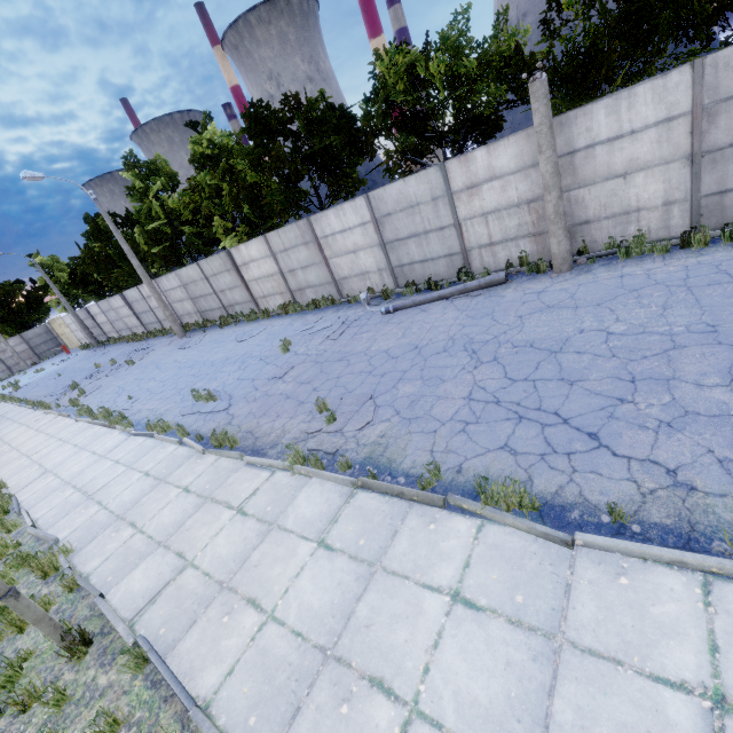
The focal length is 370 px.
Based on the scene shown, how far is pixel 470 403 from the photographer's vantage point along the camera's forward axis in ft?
21.6

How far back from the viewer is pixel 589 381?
595cm

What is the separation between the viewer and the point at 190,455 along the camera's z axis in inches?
346

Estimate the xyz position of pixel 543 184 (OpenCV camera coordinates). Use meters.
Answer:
(4.53, -4.64, 9.38)

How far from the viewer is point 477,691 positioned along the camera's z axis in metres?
3.11

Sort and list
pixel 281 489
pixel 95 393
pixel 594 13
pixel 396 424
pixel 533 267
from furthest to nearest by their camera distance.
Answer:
pixel 594 13 > pixel 95 393 > pixel 533 267 > pixel 396 424 > pixel 281 489

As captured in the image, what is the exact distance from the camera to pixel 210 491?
715 centimetres

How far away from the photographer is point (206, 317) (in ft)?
77.9

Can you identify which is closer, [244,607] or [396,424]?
[244,607]

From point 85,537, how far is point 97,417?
8399 millimetres

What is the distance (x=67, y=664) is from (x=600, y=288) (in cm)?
1172

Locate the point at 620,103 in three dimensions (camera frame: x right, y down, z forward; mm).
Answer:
(5954, -6169, 8602)

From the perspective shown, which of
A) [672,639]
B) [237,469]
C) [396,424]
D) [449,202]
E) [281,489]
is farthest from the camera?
[449,202]

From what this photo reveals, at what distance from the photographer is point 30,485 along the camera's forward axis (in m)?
10.9

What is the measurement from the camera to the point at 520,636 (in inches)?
131

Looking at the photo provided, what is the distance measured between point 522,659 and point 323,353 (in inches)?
366

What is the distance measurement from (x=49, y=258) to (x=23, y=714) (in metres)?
56.3

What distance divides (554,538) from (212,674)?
4.02 meters

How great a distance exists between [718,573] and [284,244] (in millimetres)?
16788

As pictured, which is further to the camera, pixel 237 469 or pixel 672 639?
pixel 237 469

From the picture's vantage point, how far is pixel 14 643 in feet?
18.2

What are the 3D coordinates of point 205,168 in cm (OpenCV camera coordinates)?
(-993, -1220, 2262)

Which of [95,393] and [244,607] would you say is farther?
[95,393]
